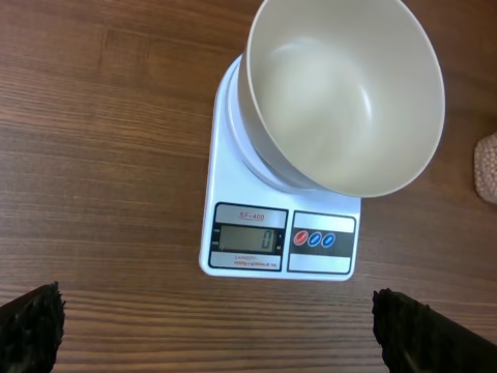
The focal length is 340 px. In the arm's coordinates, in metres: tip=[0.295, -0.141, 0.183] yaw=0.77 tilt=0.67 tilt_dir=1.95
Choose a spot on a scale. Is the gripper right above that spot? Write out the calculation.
Scale: pixel (280, 226)
Spot straight below the gripper: (156, 261)
Error right in the picture ≈ 0.104 m
Error up in the picture ≈ 0.031 m
Picture right, in the arm's axes = (cos(yaw), sin(yaw)) = (cos(0.77), sin(0.77)) = (0.718, 0.696)
Picture up, in the arm's axes = (-sin(yaw), cos(yaw)) = (-0.696, 0.718)
Move = error right * picture right + error up * picture up = 0.104 * (0.718, 0.696) + 0.031 * (-0.696, 0.718) = (0.053, 0.095) m
Target = tip + move = (0.295, -0.141) + (0.053, 0.095) = (0.348, -0.046) m
Length of the move = sqrt(0.053^2 + 0.095^2) = 0.109 m
Lined up (within 0.02 m)? 0.109 >= 0.02, so no
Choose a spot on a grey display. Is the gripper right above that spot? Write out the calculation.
Grey display: pixel (242, 238)
Spot straight below the gripper: (156, 261)
Error right in the picture ≈ 0.070 m
Error up in the picture ≈ 0.020 m
Picture right, in the arm's axes = (cos(yaw), sin(yaw)) = (cos(0.77), sin(0.77)) = (0.718, 0.696)
Picture up, in the arm's axes = (-sin(yaw), cos(yaw)) = (-0.696, 0.718)
Move = error right * picture right + error up * picture up = 0.070 * (0.718, 0.696) + 0.020 * (-0.696, 0.718) = (0.036, 0.063) m
Target = tip + move = (0.295, -0.141) + (0.036, 0.063) = (0.331, -0.078) m
Length of the move = sqrt(0.036^2 + 0.063^2) = 0.073 m
Lined up (within 0.02 m)? 0.073 >= 0.02, so no
